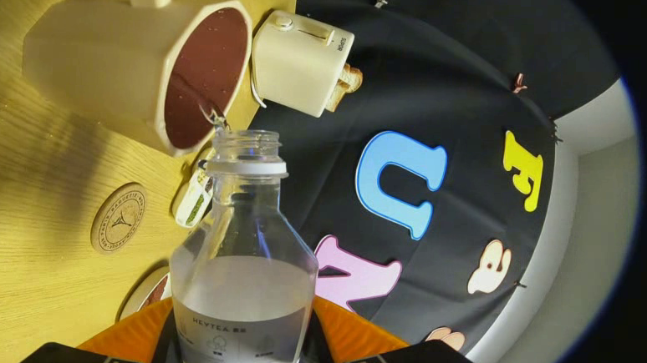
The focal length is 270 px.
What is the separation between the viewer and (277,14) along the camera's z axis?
39.1 centimetres

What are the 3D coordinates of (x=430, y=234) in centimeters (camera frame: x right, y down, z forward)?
(35.4, 18.9, 82.1)

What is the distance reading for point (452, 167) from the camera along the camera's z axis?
884 mm

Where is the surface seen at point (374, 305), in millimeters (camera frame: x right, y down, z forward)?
(179, 418, 745)

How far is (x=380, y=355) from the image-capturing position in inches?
3.06

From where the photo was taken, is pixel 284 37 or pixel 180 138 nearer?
pixel 180 138

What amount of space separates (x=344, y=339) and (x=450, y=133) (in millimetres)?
969

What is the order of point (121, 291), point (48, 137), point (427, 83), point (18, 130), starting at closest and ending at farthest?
point (18, 130) → point (48, 137) → point (121, 291) → point (427, 83)

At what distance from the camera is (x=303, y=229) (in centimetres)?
73.2

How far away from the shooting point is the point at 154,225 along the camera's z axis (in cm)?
30.1

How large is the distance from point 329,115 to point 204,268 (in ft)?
2.519

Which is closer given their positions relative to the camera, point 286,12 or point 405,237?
point 286,12

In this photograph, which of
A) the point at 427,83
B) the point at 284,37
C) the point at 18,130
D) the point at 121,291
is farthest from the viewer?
the point at 427,83

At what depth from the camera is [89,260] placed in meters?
0.179

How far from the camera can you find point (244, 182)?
9.8 cm

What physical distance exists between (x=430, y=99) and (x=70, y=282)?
1079 mm

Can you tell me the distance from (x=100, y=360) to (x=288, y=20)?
50.2 cm

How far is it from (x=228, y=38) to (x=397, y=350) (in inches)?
6.10

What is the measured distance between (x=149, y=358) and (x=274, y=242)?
0.237 feet

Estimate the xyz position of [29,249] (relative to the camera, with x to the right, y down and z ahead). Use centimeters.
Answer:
(-19.7, 5.7, 10.0)

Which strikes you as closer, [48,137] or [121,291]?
[48,137]

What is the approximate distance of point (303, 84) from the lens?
473 millimetres

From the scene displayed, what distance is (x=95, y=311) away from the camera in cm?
19.7
